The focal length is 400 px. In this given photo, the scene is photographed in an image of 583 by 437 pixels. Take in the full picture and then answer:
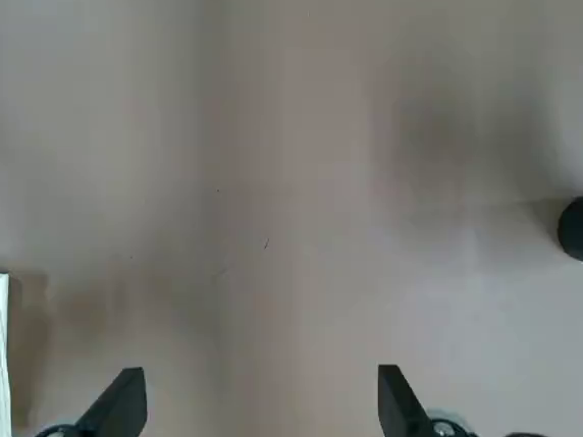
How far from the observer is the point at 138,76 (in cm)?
53.7

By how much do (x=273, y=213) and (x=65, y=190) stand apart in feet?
0.957

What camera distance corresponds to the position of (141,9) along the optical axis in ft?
1.744

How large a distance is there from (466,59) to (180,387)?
0.608 meters

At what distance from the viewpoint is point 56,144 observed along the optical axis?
540 millimetres

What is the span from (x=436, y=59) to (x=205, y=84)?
0.315m

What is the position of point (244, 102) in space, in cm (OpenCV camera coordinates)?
(-6.5, -15.8, 54.0)

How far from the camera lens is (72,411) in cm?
56.1

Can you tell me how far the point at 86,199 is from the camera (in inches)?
21.46

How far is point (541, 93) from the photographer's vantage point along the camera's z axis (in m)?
0.543

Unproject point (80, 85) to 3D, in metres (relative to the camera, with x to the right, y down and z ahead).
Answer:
(-0.289, -0.182, 0.536)

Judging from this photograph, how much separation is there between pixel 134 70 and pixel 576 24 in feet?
1.963

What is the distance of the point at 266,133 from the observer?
54.3cm

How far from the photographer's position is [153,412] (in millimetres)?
563

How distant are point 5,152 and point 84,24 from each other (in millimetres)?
206

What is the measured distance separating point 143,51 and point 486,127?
47.9cm

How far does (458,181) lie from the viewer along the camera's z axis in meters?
0.549

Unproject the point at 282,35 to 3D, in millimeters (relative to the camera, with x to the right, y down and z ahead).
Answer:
(-12, -247, 536)
